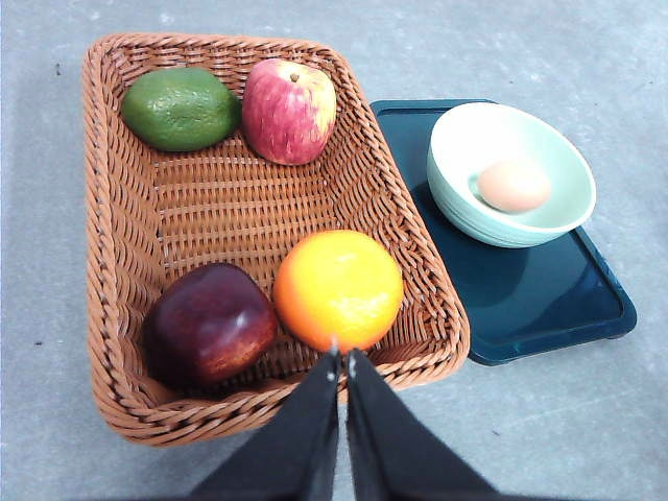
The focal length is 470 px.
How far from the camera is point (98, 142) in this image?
0.288 m

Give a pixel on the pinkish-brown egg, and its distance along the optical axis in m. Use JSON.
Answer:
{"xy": [511, 185], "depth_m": 0.423}

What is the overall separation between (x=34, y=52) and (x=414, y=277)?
38.3 centimetres

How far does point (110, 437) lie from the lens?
259mm

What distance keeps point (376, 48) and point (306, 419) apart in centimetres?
51.7

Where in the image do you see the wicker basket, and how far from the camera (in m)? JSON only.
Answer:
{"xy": [126, 261], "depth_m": 0.264}

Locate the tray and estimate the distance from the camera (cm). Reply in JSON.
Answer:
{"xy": [543, 303], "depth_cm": 37.8}

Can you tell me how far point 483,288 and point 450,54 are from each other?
1.064 feet

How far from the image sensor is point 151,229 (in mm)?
315

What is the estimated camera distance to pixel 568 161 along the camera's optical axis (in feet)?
1.336

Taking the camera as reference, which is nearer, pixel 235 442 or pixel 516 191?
pixel 235 442

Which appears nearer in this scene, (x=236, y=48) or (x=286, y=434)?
(x=286, y=434)

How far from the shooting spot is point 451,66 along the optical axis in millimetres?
550

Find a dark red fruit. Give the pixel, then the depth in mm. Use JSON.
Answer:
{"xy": [208, 324], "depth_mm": 234}

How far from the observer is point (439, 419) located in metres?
0.307

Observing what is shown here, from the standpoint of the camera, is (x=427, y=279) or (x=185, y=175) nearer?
(x=427, y=279)

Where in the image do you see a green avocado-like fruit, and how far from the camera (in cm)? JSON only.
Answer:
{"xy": [179, 108], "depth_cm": 32.8}

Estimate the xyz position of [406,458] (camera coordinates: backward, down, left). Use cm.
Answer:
(-7.7, 3.4, -1.0)

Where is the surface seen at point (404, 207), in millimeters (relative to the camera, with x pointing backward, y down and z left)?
(-316, -28, -38)

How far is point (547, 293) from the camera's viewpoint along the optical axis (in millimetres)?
385

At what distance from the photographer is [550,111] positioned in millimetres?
543

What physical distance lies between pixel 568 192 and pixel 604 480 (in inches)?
8.59

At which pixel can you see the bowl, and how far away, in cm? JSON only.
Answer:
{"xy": [543, 214], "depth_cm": 40.4}
